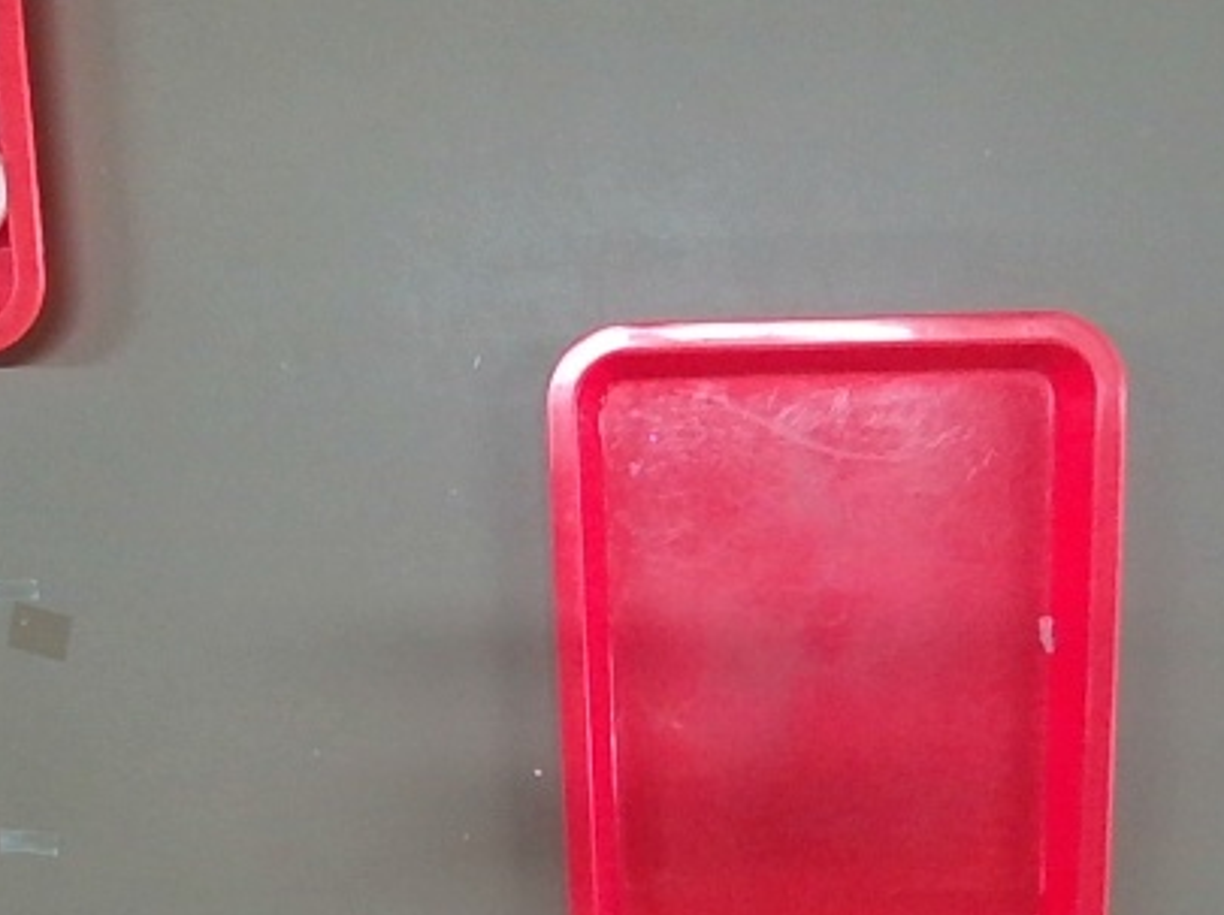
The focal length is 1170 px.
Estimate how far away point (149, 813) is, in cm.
59.8
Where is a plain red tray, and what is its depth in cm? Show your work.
Pixel: (835, 536)
Opposite edges: (562, 668), (1112, 653)
Apparent size = √((1112 − 562)² + (668 − 653)²) = 550 px
Physical size ≈ 25.9 cm
Distance = focal length × physical size / apparent size = 1170 × 25.9 / 550 = 55.1 cm
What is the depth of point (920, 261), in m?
0.548
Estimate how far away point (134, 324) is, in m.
0.556
